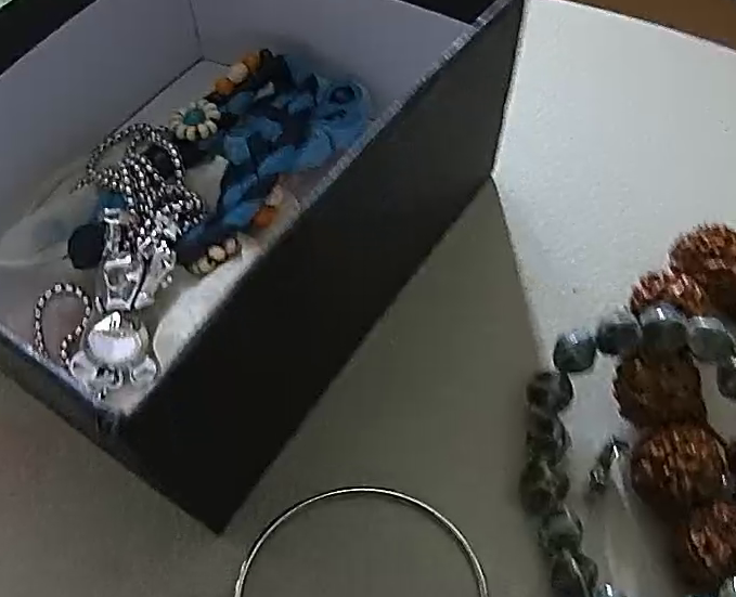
Give a pixel on the black open box, and its distance along the optical axis in cm. -> 346,314, 11.7 cm
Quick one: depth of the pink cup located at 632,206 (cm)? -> not in view
Estimate depth: the surface at 559,173. Give it in cm. -> around 16.0 cm
